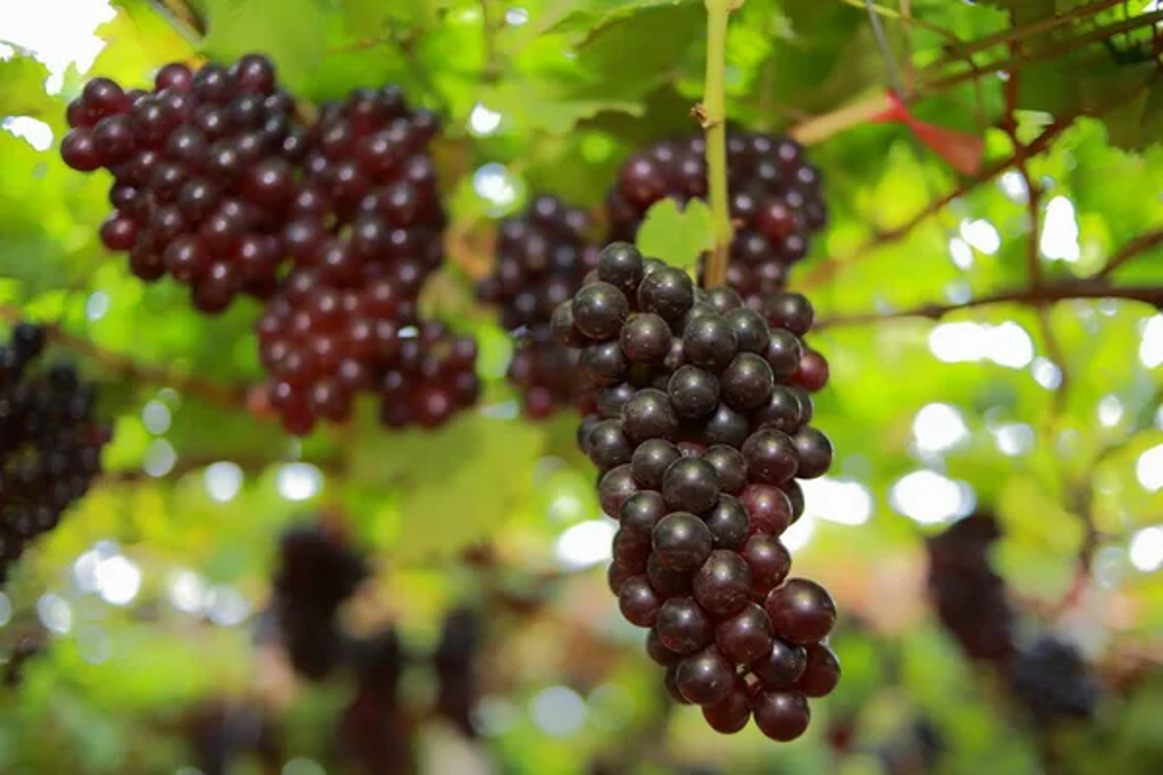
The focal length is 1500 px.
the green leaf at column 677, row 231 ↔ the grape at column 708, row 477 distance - 3.7 inches
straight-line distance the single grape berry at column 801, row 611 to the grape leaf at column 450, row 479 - 14.3 inches
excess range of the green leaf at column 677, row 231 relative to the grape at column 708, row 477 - 2.6 inches
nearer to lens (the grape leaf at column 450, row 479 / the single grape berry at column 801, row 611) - the single grape berry
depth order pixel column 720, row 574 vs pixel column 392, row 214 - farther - pixel column 392, row 214
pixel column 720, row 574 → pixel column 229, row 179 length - 8.3 inches
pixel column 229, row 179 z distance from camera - 18.6 inches
